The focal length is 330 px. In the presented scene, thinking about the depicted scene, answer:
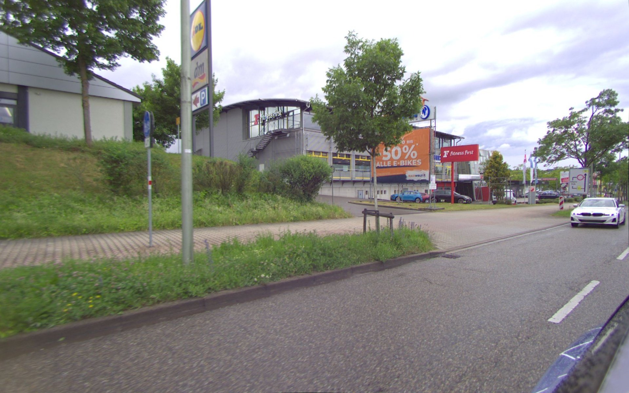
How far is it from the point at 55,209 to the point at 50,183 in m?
1.92

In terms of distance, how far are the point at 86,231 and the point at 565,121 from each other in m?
30.8

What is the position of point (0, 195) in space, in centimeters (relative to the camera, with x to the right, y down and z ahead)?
(-968, 7, 1015)

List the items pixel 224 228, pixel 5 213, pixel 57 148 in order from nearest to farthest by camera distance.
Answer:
1. pixel 5 213
2. pixel 224 228
3. pixel 57 148

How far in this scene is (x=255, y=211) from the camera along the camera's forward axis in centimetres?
1271

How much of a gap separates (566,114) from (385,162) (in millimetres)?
15126

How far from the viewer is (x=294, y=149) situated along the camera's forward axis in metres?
36.1

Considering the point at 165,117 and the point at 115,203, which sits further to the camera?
the point at 165,117

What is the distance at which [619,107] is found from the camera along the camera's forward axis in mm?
25219

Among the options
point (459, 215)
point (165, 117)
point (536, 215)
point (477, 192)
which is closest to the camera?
point (459, 215)

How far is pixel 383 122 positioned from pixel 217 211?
6.98 m

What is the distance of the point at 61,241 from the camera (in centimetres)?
784

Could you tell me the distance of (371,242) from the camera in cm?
758

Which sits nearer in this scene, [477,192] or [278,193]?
[278,193]

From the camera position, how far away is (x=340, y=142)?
807 cm

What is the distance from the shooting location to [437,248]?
28.6 ft

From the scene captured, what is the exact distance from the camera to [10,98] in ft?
57.1

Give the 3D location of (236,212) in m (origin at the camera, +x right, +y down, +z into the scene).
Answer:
(-2.89, 0.73, 12.74)

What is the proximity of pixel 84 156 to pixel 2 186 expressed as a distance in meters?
2.47

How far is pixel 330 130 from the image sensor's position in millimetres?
8292

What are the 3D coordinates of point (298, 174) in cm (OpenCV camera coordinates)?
(-61, -87, 1644)

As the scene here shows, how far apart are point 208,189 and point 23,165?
658 centimetres

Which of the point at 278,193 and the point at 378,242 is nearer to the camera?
the point at 378,242
